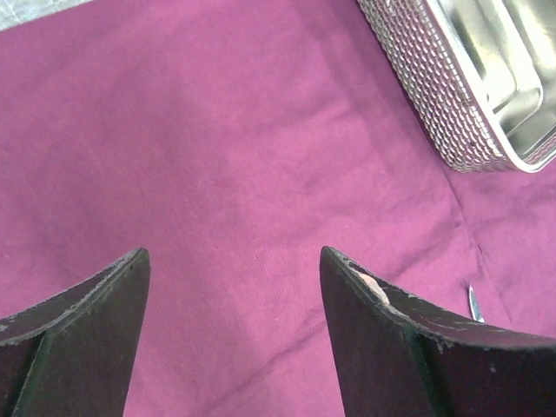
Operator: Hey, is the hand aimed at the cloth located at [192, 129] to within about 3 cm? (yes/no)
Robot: No.
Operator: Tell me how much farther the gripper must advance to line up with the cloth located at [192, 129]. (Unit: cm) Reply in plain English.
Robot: 14.5 cm from the fingertips.
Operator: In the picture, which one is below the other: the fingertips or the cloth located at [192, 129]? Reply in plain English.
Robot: The fingertips appear below the cloth located at [192, 129] in the picture.
